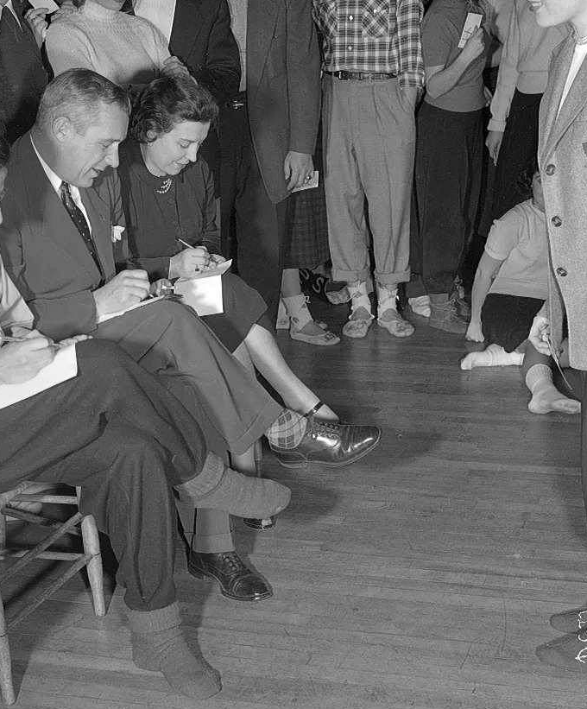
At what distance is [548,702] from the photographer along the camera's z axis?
257 centimetres

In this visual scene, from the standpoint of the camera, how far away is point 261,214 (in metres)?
4.81

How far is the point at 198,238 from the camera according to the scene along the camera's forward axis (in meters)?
3.70

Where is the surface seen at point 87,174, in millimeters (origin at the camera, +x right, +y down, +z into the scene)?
(-500, -438, 3083)

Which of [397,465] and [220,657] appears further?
[397,465]

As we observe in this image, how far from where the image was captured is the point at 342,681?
106 inches

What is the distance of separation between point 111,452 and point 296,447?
3.80 feet

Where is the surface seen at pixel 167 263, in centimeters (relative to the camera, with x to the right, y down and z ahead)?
(-35, -25, 352)

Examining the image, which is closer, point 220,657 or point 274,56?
point 220,657

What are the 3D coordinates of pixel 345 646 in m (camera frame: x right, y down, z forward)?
(0.12, 0.67, 2.84)

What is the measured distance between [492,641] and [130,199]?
1569mm

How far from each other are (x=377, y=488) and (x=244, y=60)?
1831mm

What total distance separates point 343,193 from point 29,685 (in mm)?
2866

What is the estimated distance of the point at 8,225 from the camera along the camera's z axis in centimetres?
306

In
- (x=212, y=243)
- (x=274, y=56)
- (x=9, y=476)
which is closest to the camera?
(x=9, y=476)

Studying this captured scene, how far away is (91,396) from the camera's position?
2679 mm

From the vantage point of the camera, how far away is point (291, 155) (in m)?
4.83

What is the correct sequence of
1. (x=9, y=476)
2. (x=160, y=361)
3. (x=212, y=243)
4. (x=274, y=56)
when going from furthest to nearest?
(x=274, y=56)
(x=212, y=243)
(x=160, y=361)
(x=9, y=476)

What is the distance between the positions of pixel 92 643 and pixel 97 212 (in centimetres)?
110

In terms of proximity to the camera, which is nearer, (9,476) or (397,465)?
(9,476)

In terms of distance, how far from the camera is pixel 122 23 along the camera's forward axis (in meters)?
3.90

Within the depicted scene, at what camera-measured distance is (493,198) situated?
18.0ft

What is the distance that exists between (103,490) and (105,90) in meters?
0.99
